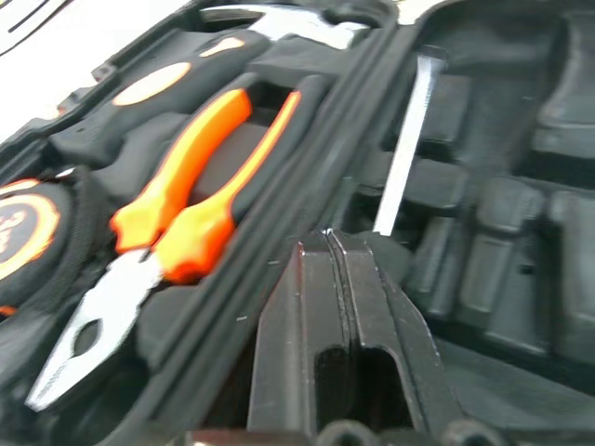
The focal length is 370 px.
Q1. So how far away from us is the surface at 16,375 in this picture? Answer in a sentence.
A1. In this image, the depth of the surface at 16,375 is roughly 10.2 centimeters.

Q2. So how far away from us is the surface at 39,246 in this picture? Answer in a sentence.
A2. In this image, the depth of the surface at 39,246 is roughly 12.1 centimeters.

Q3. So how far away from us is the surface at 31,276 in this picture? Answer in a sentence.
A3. In this image, the depth of the surface at 31,276 is roughly 11.5 centimeters.

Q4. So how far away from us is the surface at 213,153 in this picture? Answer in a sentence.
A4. In this image, the depth of the surface at 213,153 is roughly 14.9 centimeters.

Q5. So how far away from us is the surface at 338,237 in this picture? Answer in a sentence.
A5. In this image, the depth of the surface at 338,237 is roughly 9.3 centimeters.

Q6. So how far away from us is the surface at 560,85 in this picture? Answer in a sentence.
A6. In this image, the depth of the surface at 560,85 is roughly 13.8 centimeters.

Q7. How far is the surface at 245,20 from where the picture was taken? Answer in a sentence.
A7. The scene depth at the surface at 245,20 is 21.6 centimeters.

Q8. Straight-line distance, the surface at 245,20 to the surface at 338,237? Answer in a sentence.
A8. From the surface at 245,20 to the surface at 338,237 it is 17.9 centimeters.

